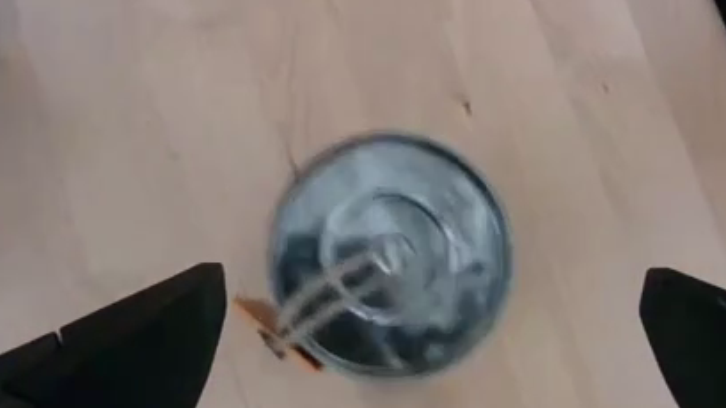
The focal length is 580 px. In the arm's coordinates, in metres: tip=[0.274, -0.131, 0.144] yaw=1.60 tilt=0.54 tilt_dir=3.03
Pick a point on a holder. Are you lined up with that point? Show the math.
Holder: pixel (391, 256)
Going straight down, the gripper lands at: (394, 294)
Gap right in the picture: about -0.001 m
Gap up in the picture: about 0.011 m
Picture right, in the arm's axes = (cos(yaw), sin(yaw)) = (cos(1.60), sin(1.60)) = (-0.029, 1.000)
Picture up, in the arm's axes = (-sin(yaw), cos(yaw)) = (-1.000, -0.029)
Move = gap right * picture right + gap up * picture up = -0.001 * (-0.029, 1.000) + 0.011 * (-1.000, -0.029) = (-0.011, -0.001) m
Goal = tip + move = (0.274, -0.131) + (-0.011, -0.001) = (0.263, -0.132) m
Distance to move = sqrt((-0.011)^2 + (-0.001)^2) = 0.011 m
Lined up (within 0.02 m)? 0.011 < 0.02, so yes
